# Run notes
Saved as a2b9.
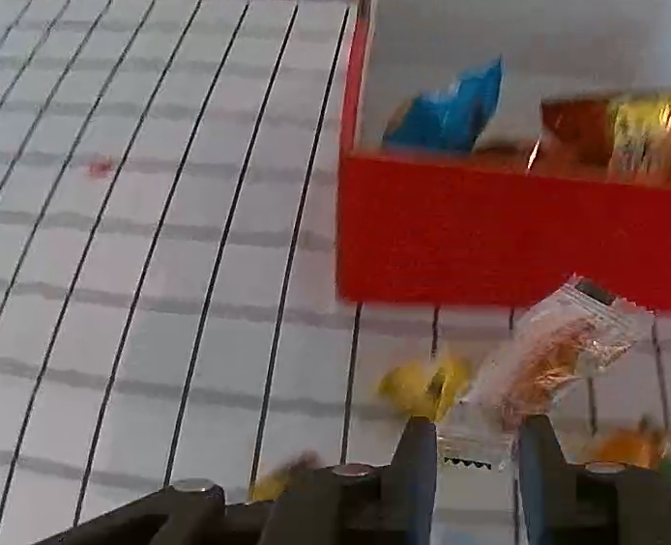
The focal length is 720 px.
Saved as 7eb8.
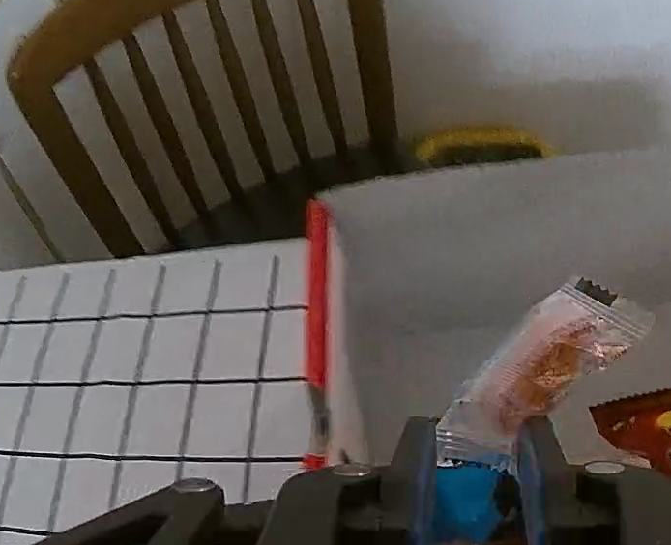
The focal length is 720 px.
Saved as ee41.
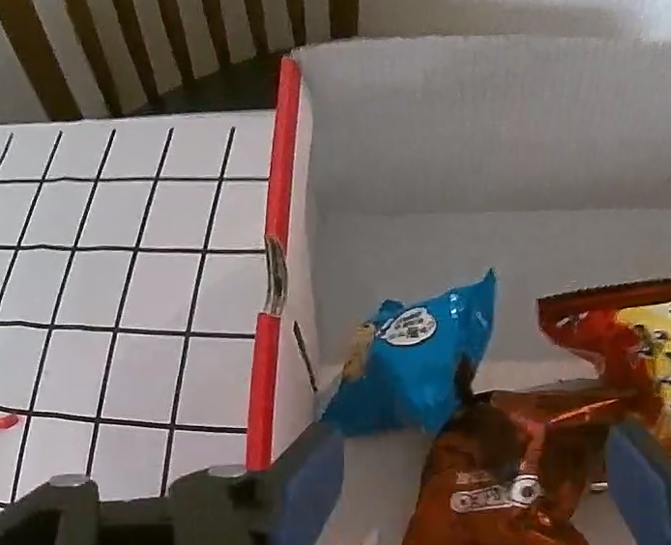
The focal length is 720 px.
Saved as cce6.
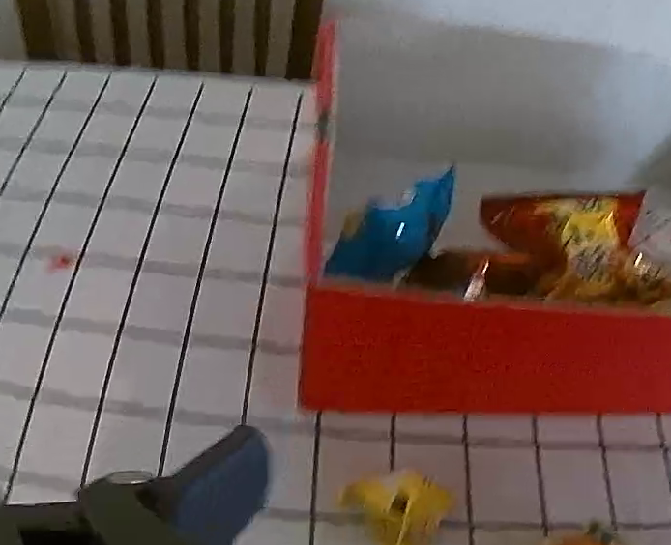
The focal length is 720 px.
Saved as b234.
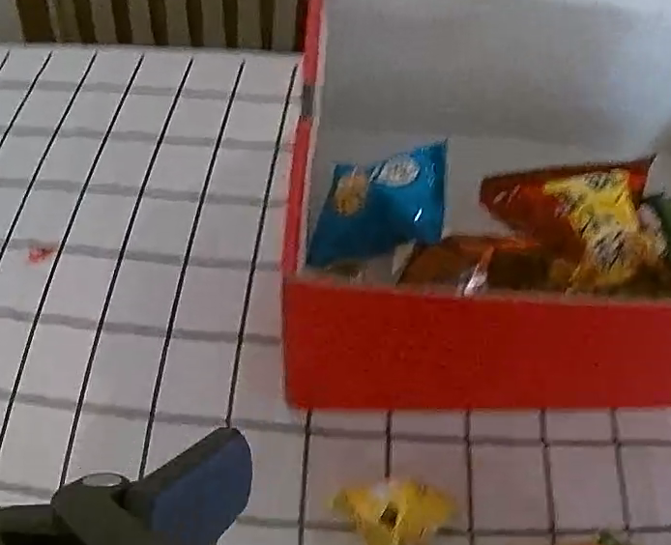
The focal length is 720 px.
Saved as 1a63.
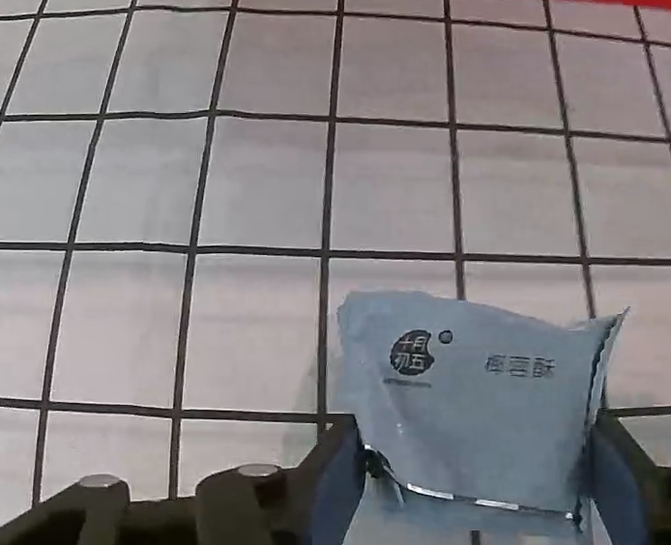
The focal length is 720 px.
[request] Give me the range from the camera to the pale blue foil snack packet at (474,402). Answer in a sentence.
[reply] I'd say 15 centimeters.
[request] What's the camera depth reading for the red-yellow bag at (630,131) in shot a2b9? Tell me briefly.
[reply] Around 35 centimeters.
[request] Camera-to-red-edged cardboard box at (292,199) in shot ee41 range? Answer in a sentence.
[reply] The camera is 26 centimeters from the red-edged cardboard box at (292,199) in shot ee41.
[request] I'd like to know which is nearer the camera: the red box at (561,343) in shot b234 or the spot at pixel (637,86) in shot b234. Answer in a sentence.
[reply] That would be the red box at (561,343) in shot b234.
